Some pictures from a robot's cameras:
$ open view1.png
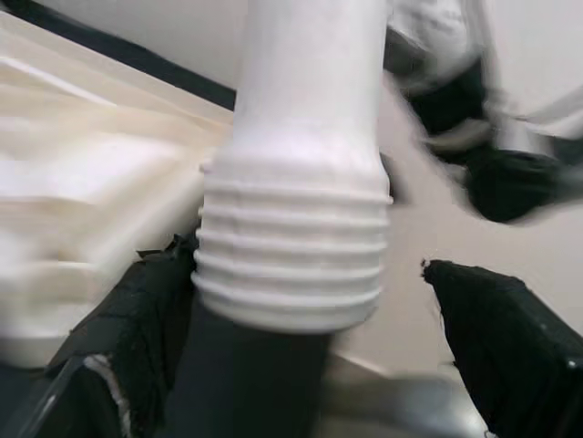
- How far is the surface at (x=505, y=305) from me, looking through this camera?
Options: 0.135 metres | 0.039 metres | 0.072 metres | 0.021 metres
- 0.072 metres
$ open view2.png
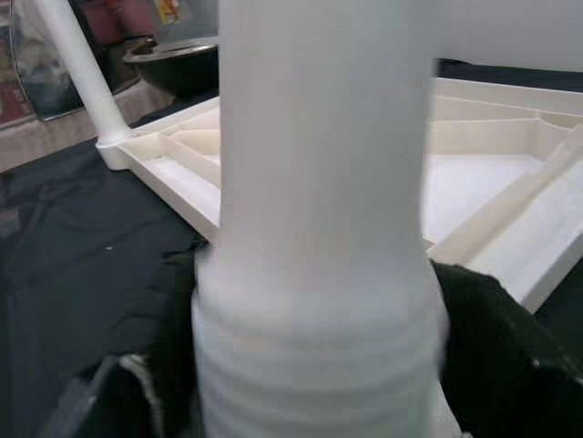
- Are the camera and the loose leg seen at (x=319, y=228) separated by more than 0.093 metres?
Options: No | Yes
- No
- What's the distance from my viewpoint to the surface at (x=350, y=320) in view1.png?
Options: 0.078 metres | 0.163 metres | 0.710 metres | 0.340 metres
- 0.078 metres
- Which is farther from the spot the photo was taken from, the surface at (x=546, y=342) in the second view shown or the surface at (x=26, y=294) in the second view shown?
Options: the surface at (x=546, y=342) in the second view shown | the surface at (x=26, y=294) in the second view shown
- the surface at (x=26, y=294) in the second view shown
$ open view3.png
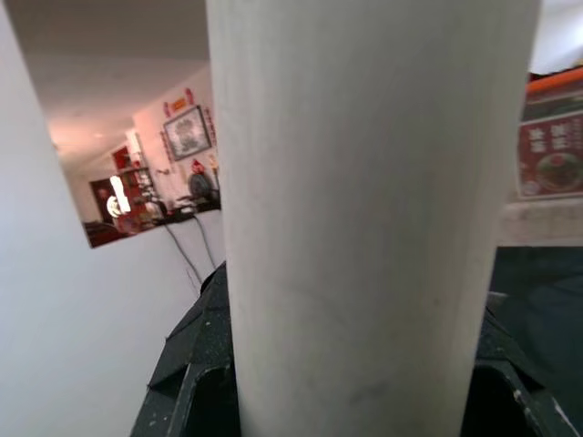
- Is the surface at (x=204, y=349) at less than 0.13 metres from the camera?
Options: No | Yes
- Yes
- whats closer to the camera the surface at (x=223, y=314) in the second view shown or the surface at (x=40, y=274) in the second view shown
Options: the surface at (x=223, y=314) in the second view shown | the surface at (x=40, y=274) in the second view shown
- the surface at (x=223, y=314) in the second view shown
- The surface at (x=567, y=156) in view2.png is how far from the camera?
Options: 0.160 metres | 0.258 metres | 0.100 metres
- 0.258 metres
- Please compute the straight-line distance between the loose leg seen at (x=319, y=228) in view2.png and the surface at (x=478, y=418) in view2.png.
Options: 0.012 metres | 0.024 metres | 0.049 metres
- 0.049 metres
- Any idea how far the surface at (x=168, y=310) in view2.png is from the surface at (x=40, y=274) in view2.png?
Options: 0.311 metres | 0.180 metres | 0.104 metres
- 0.311 metres
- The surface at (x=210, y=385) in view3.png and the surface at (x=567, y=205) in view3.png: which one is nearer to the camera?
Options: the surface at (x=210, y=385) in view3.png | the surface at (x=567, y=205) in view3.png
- the surface at (x=210, y=385) in view3.png
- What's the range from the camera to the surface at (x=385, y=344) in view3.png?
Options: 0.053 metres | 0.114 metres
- 0.053 metres
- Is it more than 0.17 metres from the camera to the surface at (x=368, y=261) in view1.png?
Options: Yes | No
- No
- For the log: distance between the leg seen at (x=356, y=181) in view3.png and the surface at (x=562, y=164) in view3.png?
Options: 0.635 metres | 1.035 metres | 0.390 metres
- 1.035 metres
